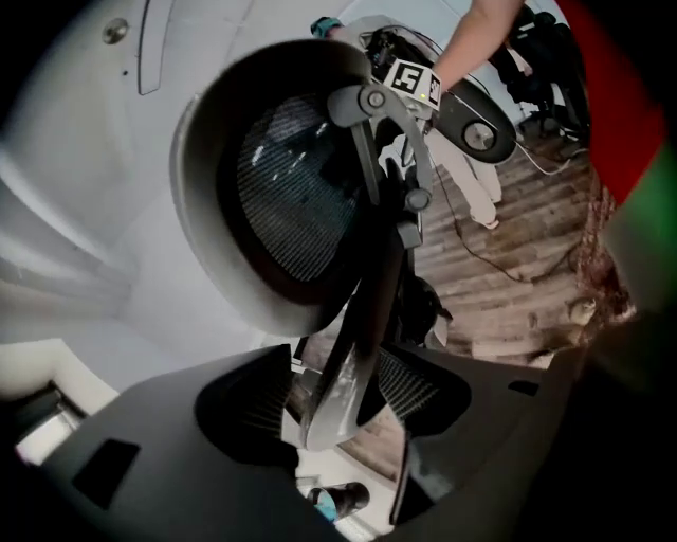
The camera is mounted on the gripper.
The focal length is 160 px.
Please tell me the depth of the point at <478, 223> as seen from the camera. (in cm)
Around 102.0 cm.
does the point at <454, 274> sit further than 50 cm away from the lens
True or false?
True
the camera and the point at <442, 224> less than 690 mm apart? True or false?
False
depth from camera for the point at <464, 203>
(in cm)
It's about 121.7 cm away.
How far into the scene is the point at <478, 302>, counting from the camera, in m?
Roughly 0.784 m from the viewpoint.
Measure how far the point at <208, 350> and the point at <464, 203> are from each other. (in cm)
About 293.2 cm.
